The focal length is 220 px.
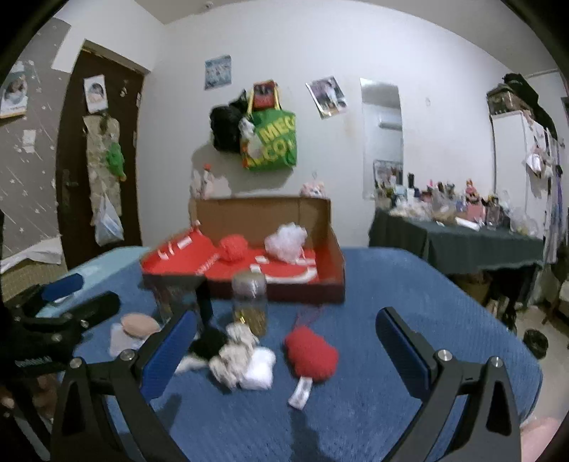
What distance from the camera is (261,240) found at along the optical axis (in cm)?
56.5

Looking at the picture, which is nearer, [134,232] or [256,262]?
[256,262]

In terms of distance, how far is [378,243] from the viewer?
1.273 meters

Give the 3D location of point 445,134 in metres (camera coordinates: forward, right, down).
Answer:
(1.145, 1.208, -0.846)

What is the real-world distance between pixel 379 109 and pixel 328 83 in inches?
15.28

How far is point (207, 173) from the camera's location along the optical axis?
1.298 meters

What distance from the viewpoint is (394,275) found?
407 millimetres

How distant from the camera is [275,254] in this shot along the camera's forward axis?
0.492 meters

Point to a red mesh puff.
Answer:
(233, 248)

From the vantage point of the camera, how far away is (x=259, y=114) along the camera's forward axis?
110.9 centimetres

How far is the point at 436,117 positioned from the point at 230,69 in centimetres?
155.8

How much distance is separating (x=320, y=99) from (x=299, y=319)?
141.3 centimetres

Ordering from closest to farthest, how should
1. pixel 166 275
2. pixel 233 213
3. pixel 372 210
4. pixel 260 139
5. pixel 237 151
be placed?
pixel 166 275
pixel 233 213
pixel 260 139
pixel 237 151
pixel 372 210

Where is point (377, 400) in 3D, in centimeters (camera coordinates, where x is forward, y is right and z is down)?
(14.8, 8.4, 14.0)

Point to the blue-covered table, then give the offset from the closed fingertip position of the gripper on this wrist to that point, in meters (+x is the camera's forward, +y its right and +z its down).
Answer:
[409, 284], offset (0.233, 0.235, 0.036)

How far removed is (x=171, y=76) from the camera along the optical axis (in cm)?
116.0

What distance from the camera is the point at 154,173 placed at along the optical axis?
1408 mm

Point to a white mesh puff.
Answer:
[286, 242]

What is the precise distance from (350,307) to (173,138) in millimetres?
1644

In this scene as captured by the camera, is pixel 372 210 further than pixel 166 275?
Yes
